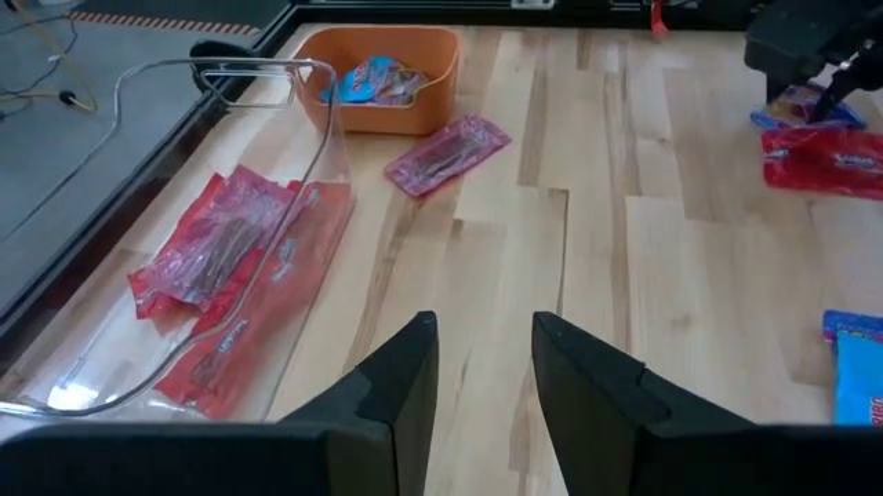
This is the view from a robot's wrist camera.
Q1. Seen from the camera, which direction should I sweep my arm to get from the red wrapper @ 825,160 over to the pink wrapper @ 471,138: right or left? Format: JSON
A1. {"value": "left"}

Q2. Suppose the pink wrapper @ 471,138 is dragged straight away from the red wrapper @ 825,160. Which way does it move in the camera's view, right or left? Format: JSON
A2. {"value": "left"}

